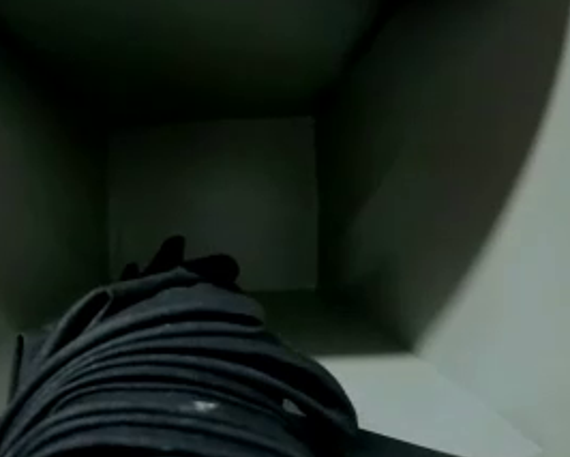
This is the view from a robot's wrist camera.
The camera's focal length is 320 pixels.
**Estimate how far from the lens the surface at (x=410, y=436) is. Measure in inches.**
~5 in

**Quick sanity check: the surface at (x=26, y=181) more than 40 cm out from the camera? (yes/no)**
no

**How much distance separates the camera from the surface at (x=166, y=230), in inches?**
~16 in

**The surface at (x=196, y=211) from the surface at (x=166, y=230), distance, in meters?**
~0.05 m

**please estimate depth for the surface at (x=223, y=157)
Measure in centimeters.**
~42 cm

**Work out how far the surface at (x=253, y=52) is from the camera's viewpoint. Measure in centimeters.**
~27 cm

